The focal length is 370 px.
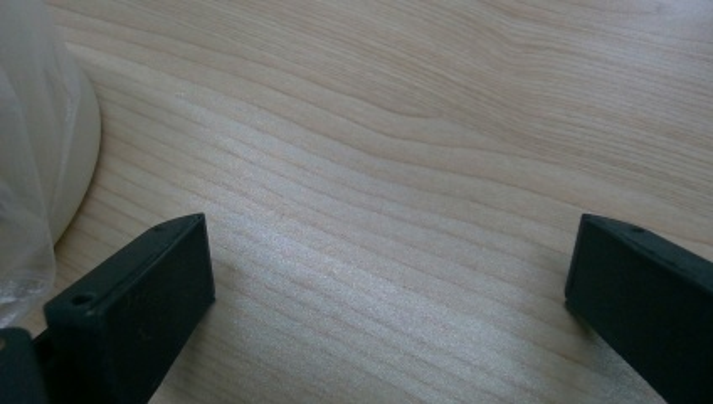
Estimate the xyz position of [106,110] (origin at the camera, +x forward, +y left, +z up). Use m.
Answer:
(0.127, 0.087, 0.032)

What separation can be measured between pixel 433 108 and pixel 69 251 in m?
0.12

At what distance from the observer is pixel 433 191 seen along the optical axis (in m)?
0.11

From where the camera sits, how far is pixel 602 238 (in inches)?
2.91

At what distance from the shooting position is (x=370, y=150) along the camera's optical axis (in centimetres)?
11.9

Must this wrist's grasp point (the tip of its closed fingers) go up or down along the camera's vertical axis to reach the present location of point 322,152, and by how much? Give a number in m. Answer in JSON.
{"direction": "up", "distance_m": 0.023}

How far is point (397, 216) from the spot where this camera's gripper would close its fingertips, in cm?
0.5

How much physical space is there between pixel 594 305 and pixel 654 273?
0.056 feet

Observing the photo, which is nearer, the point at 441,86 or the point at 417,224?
the point at 417,224

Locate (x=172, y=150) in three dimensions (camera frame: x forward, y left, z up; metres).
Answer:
(0.120, 0.060, 0.017)

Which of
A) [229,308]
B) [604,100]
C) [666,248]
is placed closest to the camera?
[666,248]

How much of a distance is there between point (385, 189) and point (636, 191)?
0.08 meters

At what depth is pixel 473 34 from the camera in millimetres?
140

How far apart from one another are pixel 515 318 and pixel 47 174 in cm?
12.8

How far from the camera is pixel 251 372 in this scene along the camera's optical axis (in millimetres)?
92

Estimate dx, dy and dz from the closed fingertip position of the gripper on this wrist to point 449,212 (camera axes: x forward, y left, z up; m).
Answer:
(-0.003, -0.019, 0.003)

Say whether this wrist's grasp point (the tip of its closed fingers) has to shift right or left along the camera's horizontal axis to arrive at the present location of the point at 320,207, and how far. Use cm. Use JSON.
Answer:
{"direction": "left", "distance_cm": 2.0}

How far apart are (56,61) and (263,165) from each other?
0.211 ft

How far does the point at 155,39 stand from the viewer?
14.1 centimetres

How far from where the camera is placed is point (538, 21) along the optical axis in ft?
0.47

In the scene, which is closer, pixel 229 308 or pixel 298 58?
pixel 229 308

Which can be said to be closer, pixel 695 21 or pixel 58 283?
pixel 58 283

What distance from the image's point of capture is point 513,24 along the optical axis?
14.2 cm

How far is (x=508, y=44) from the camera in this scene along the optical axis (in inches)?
5.41

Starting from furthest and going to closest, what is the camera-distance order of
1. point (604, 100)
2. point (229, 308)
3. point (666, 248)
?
point (604, 100), point (229, 308), point (666, 248)

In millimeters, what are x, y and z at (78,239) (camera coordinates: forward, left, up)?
(108, 83, -11)

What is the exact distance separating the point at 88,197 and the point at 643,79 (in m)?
0.19
